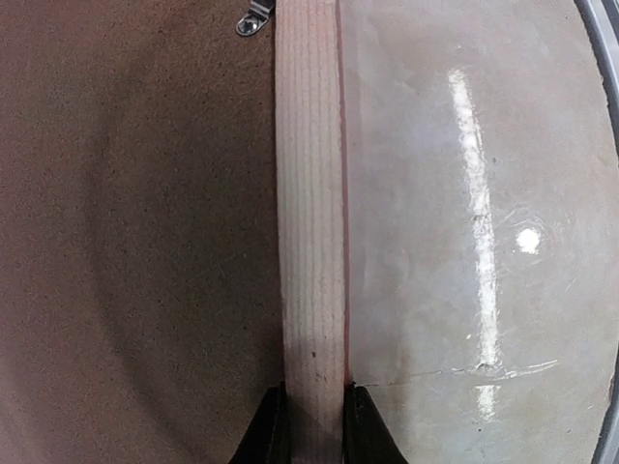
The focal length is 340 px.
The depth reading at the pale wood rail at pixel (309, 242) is four inches.
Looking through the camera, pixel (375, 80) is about four inches away.
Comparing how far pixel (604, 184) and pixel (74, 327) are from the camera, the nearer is pixel (604, 184).
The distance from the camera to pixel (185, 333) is four inches.
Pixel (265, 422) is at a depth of three inches.
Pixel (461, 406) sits four inches from the camera.
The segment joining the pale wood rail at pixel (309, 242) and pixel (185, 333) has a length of two inches.
